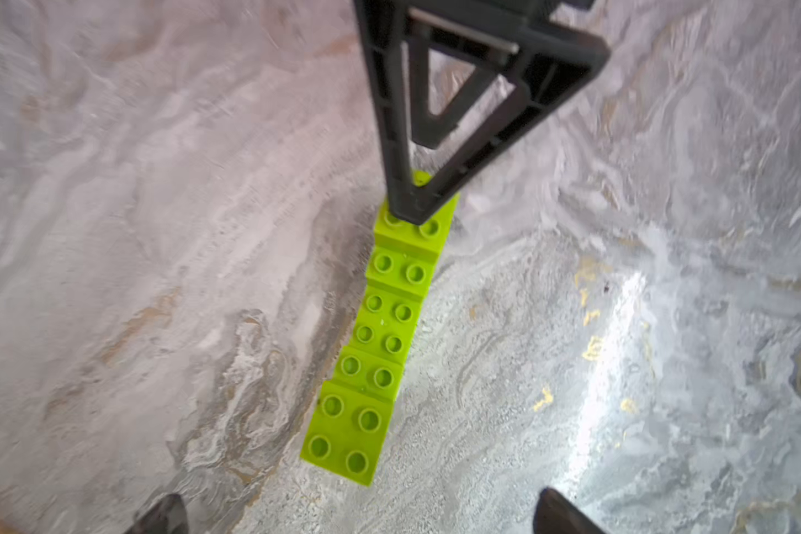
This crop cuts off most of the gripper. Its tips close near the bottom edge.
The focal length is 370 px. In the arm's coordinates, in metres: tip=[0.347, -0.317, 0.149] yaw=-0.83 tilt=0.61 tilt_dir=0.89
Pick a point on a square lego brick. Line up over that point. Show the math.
Square lego brick: pixel (353, 417)
Going straight down, the gripper lands at: (377, 446)
Offset right in the picture ≈ -0.010 m
Offset up in the picture ≈ 0.011 m
Picture right, in the arm's axes = (cos(yaw), sin(yaw)) = (cos(-0.83), sin(-0.83)) = (0.675, -0.738)
Picture up, in the arm's axes = (-sin(yaw), cos(yaw)) = (0.738, 0.675)
Move = offset right × picture right + offset up × picture up = -0.010 × (0.675, -0.738) + 0.011 × (0.738, 0.675) = (0.001, 0.015) m
New position = tip + move = (0.347, -0.317) + (0.001, 0.015) = (0.348, -0.302) m
Length of the move = √(0.001² + 0.015²) = 0.015 m
Lined up already (within 0.02 m)? 0.015 < 0.02, so yes
